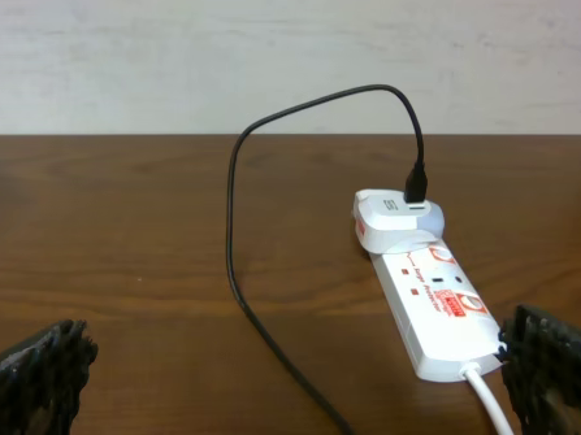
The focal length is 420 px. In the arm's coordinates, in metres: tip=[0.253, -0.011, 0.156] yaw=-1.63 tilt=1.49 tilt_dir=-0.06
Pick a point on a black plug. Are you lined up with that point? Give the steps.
Black plug: pixel (415, 182)
Spot straight below the gripper: below the picture
Gap right in the picture ≈ 0.109 m
Gap up in the picture ≈ 0.243 m
Picture right, in the arm's axes = (cos(yaw), sin(yaw)) = (cos(-1.63), sin(-1.63)) = (-0.059, -0.998)
Picture up, in the arm's axes = (-sin(yaw), cos(yaw)) = (0.998, -0.059)
Move = gap right × picture right + gap up × picture up = 0.109 × (-0.059, -0.998) + 0.243 × (0.998, -0.059) = (0.236, -0.123) m
Goal = tip + move = (0.253, -0.011) + (0.236, -0.123) = (0.489, -0.134) m
Length of the move = √(0.236² + (-0.123)²) = 0.266 m
Lined up (within 0.02 m)? 0.266 ≥ 0.02, so no
